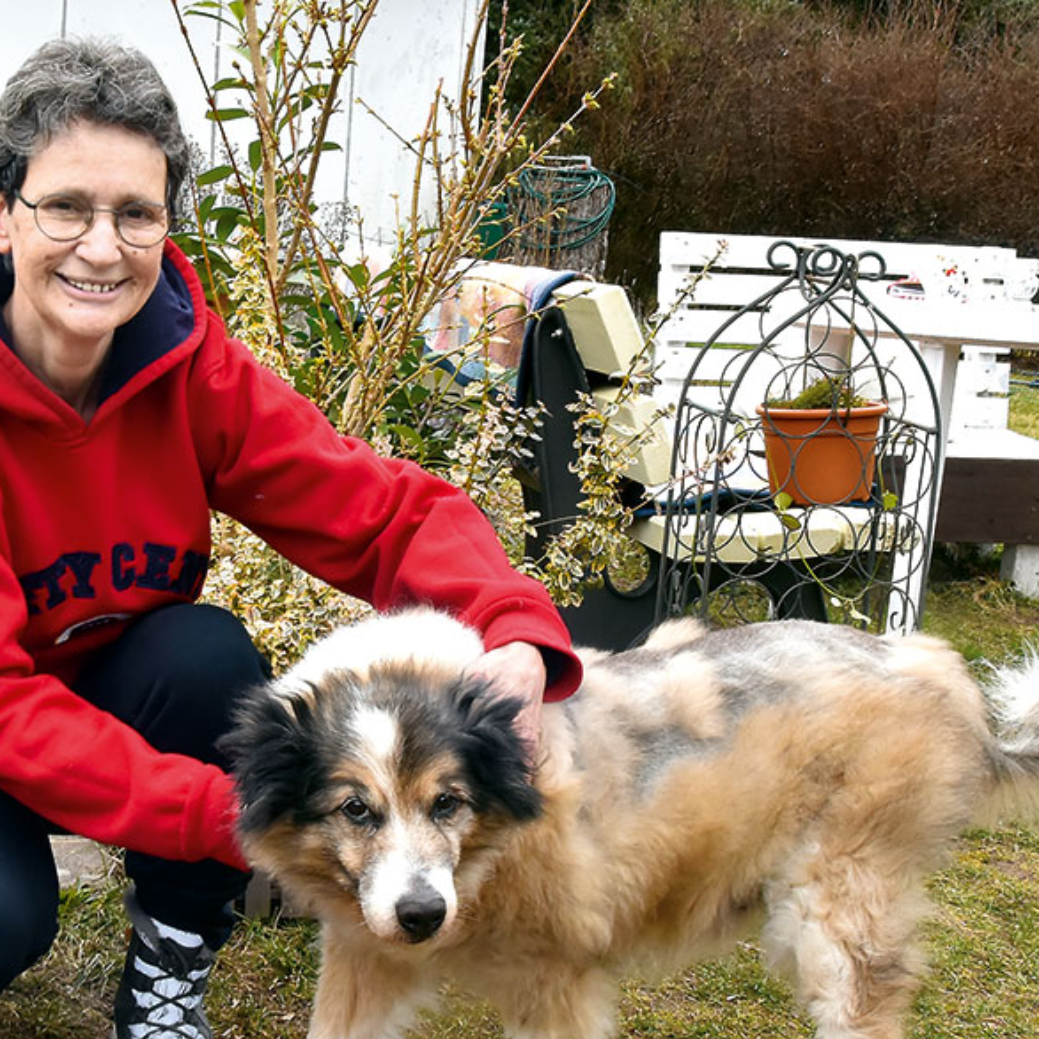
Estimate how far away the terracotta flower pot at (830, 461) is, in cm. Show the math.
Endpoints: (759, 410), (887, 410)
True size ~ 35.8 cm
Size in the image = 887 - 759 = 128 px
Focal length ~ 1560 px
Distance from the camera = focal length * true size / size in the image = 1560 * 35.8 / 128 = 436.3 cm
